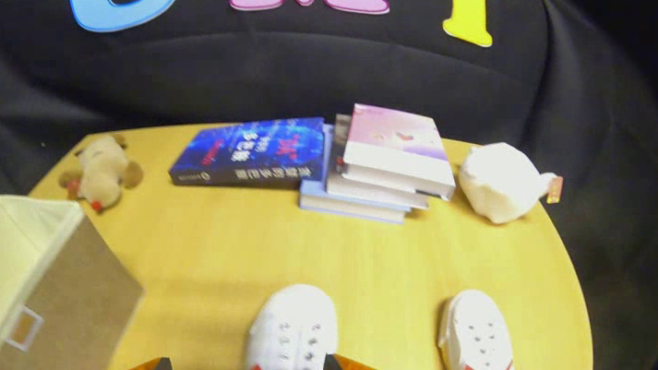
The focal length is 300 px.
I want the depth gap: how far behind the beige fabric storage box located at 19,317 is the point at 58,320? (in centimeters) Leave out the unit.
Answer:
4.3
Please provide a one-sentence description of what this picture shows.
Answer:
A rounded yellowish table set against black fabric holds several books, a pair of white shoes, a small plush toy, a white rounded object and part of a beige box.
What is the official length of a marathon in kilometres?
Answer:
A marathon is officially 42.195 kilometres long.
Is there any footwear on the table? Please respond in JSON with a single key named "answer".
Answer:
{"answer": "yes"}
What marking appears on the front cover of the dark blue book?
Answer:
White and red printed characters
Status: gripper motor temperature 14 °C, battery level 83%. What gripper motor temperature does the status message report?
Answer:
14 °C
